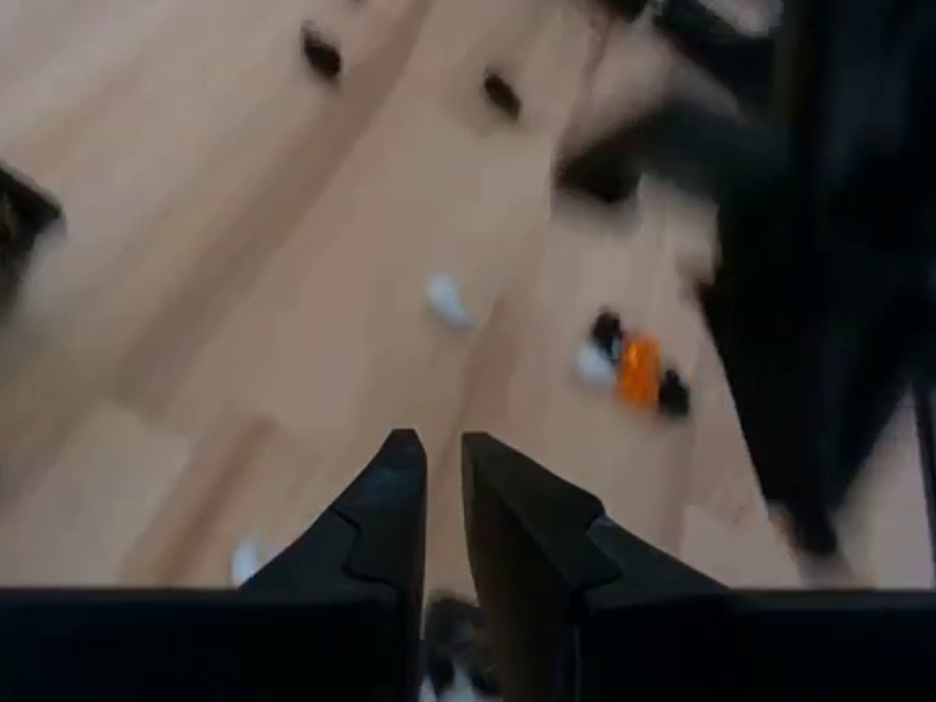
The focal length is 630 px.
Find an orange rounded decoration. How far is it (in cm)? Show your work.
Position in the image: (638, 359)
Edges: (636, 404), (641, 336)
Apparent size = sqrt((641 - 636)**2 + (404 - 336)**2) = 68 px
Real size ~ 4.0 cm
Distance = focal length * real size / apparent size = 630 * 4.0 / 68 = 37.1 cm
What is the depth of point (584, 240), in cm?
39.6
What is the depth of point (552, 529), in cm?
7.0
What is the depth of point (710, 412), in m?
0.374
